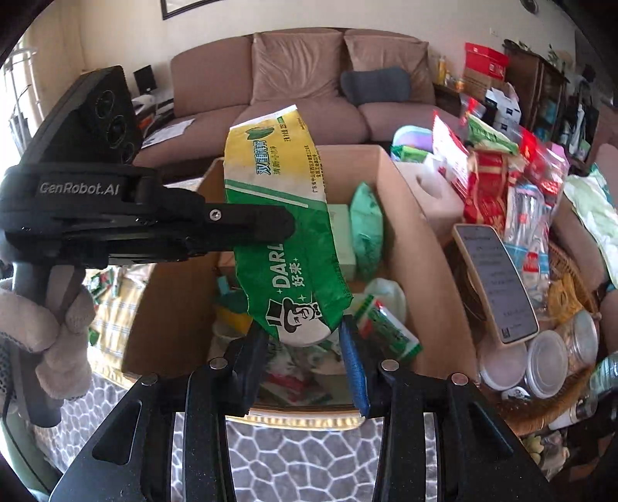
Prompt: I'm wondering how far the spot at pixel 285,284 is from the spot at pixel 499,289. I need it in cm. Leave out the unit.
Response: 23.4

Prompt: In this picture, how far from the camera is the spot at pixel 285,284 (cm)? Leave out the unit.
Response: 12.0

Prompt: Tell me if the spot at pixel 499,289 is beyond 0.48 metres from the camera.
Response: No.

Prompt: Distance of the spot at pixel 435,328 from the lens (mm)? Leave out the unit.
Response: 192

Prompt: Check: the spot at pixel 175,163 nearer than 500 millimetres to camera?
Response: No.

